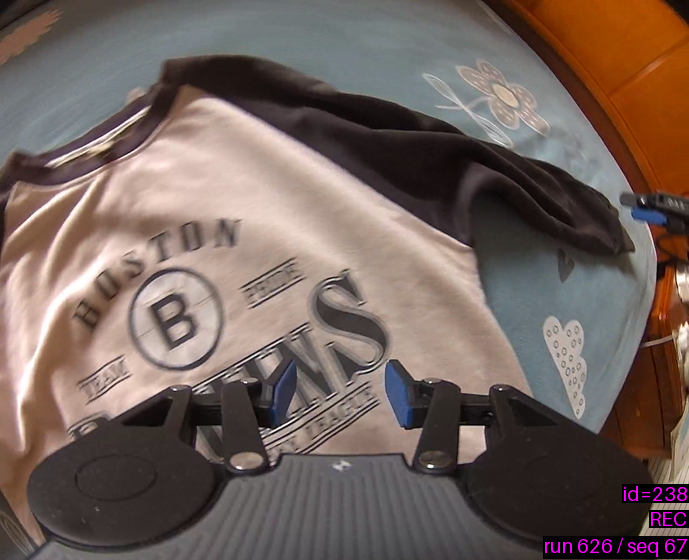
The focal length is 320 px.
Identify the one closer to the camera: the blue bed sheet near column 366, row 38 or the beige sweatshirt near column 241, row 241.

beige sweatshirt

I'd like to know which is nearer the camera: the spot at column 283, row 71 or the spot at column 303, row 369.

spot at column 303, row 369

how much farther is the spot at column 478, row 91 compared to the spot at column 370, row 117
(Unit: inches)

4.3

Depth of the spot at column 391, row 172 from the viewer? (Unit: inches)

8.9

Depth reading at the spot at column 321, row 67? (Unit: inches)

10.2

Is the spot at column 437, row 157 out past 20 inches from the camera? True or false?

false

